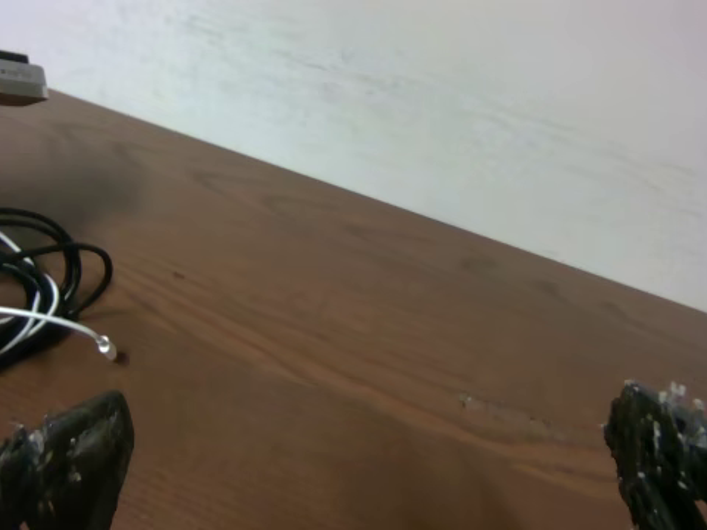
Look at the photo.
Prompt: If I'm looking through this camera, how far away is the surface at (293, 198)?
Response: 60.4 cm

Prompt: I want to know how far the surface at (656, 384) is from the camera.
Response: 44.7 cm

Prompt: Roughly how far is the surface at (657, 156) from the surface at (279, 482) in the actual scene?
Response: 54.4 cm

Prompt: How distant is the surface at (49, 265) from the surface at (236, 442)?
Response: 21.7 cm

Prompt: camera to the surface at (513, 24) distance pls
Response: 53.1 cm

Prompt: So how far is the surface at (513, 24) from the surface at (293, 198)?
Response: 32.4 cm

